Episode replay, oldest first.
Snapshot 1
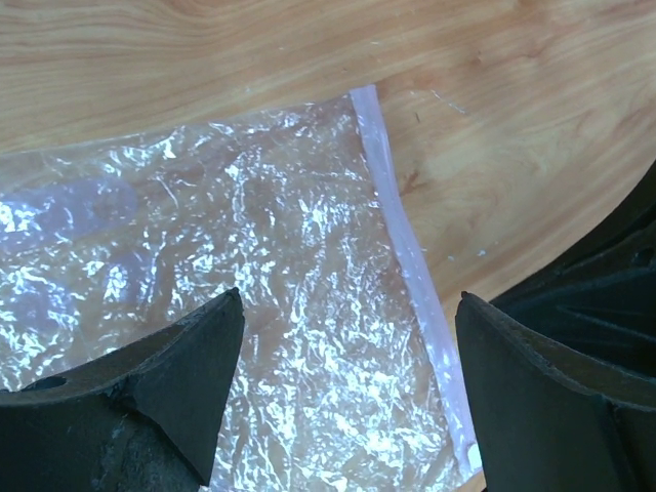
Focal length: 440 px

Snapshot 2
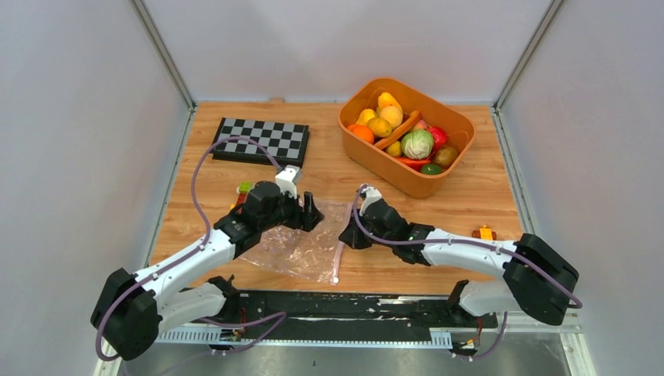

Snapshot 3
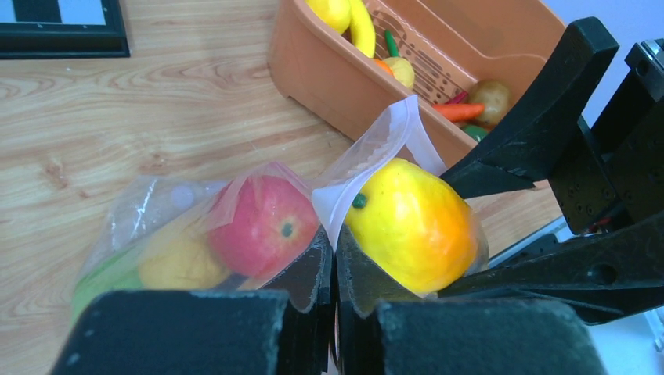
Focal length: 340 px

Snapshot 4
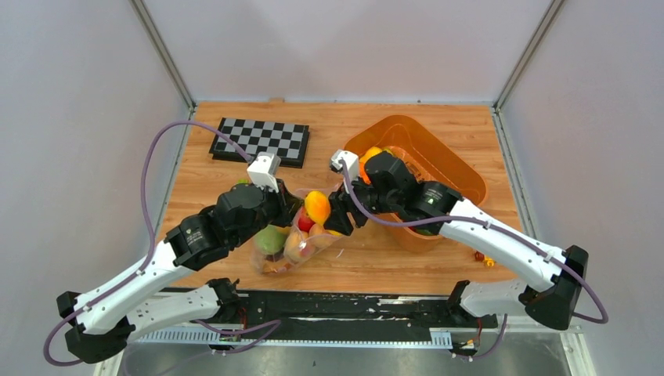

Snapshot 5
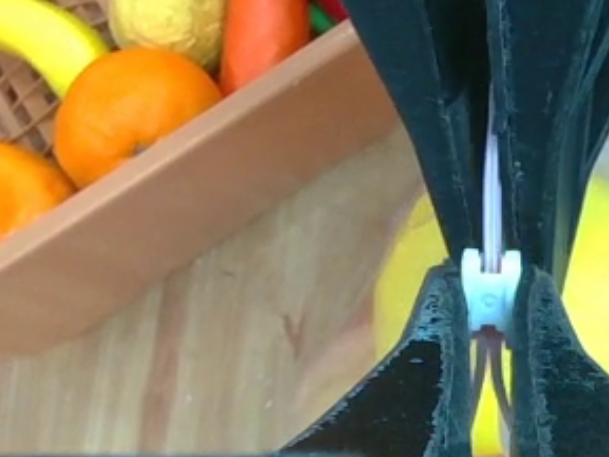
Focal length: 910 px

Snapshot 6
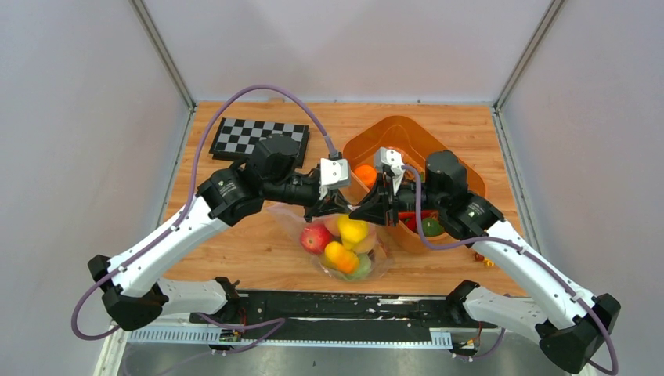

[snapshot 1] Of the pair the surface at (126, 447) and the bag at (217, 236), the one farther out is the bag at (217, 236).
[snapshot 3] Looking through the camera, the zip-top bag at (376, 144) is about 178 millimetres away.
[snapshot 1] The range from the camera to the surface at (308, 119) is 269 millimetres.
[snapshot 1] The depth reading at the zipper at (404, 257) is 282 millimetres.
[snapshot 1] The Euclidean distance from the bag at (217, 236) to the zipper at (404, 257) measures 116 millimetres.
